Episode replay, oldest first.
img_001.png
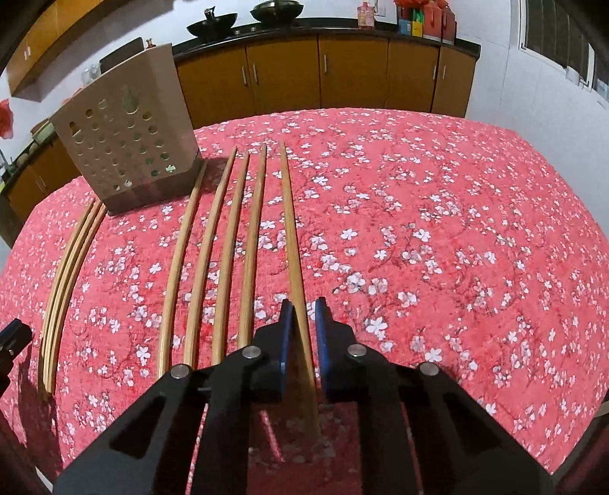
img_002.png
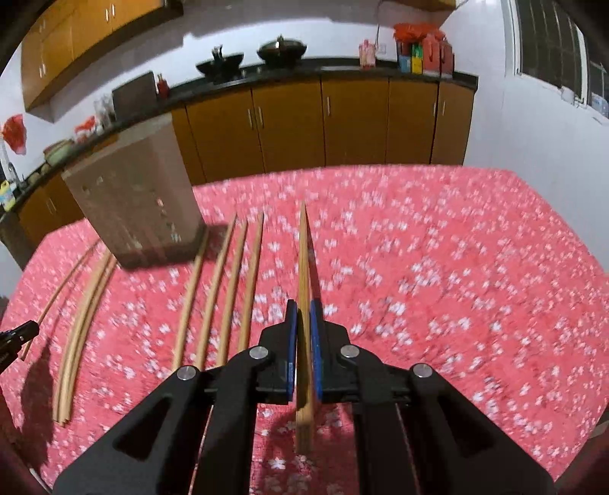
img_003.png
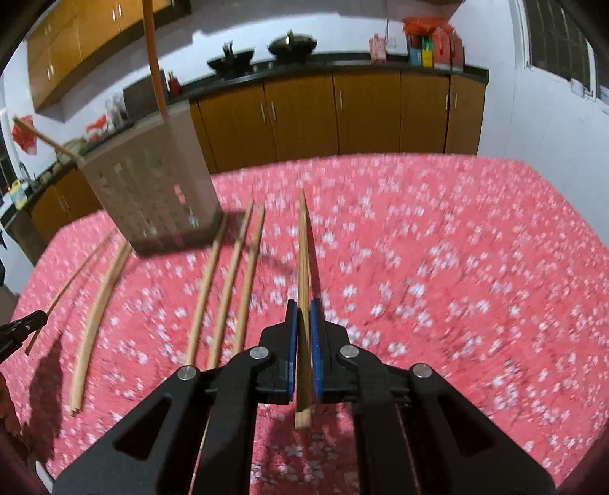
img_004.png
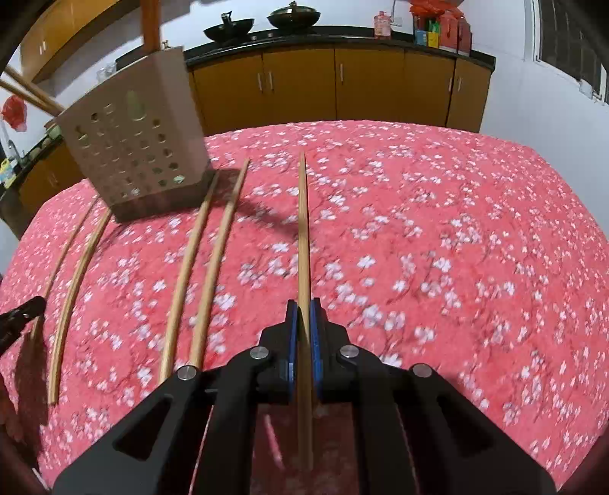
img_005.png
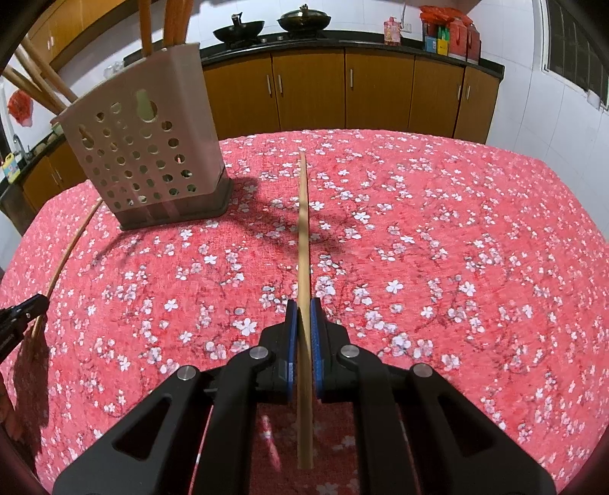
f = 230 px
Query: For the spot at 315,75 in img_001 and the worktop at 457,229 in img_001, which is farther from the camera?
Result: The more distant is the spot at 315,75 in img_001.
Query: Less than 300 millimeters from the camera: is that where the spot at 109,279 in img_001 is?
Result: Yes.
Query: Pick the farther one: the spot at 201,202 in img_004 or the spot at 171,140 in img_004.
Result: The spot at 201,202 in img_004 is deeper.
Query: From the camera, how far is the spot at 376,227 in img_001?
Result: I'd estimate 164 millimeters.
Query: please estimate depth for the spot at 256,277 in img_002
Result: Looks like 214 millimeters.
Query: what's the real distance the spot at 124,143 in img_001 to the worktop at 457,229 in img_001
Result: My estimate is 291 millimeters.
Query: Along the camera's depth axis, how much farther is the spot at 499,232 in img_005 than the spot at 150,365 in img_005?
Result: Close to 53 millimeters.
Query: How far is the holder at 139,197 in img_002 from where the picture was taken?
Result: Close to 176 millimeters.
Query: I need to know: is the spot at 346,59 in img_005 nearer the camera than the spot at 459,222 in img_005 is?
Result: No.
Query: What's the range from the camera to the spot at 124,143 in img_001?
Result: The depth is 146 millimeters.
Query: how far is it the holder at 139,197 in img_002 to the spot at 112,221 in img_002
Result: Best guess: 57 millimeters.
